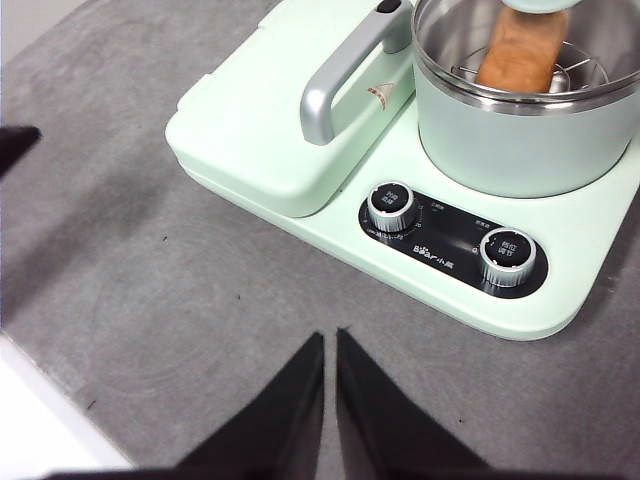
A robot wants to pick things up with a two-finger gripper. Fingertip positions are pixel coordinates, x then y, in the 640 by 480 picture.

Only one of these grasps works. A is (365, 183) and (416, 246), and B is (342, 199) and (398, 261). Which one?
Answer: A

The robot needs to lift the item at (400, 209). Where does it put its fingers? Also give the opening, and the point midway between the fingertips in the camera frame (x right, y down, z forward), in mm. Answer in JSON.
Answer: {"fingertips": [[352, 184], [440, 239]], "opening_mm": 83, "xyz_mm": [48, -21, 328]}

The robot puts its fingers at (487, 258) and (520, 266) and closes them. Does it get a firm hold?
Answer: No

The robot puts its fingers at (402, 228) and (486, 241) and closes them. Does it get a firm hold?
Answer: No

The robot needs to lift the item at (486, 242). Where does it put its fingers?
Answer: [[461, 252], [550, 273]]

